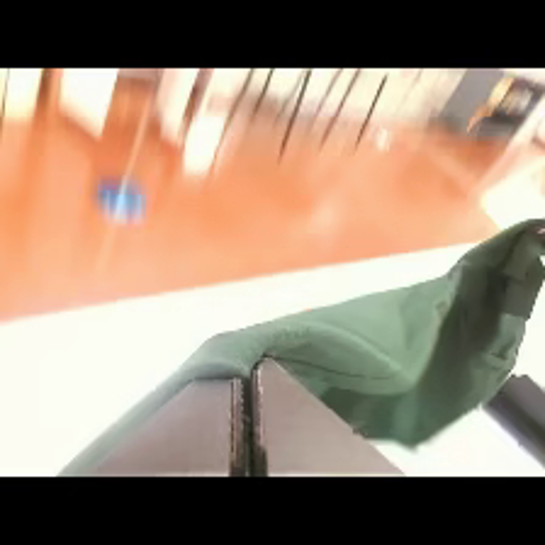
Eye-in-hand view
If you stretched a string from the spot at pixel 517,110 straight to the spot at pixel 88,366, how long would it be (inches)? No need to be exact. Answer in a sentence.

Going straight from the spot at pixel 517,110 to the spot at pixel 88,366 covers 134in.

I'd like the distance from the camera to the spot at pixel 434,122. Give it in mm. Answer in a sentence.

The spot at pixel 434,122 has a depth from the camera of 3346mm.

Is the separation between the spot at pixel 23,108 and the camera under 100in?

Yep

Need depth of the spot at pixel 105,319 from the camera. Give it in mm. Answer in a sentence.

The z-distance from the camera to the spot at pixel 105,319 is 1004mm.

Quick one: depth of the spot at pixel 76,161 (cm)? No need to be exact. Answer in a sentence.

Measured from the camera, the spot at pixel 76,161 is 152cm away.

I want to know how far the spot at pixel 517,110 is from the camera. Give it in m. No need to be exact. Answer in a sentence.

The range from the camera to the spot at pixel 517,110 is 3.51m.

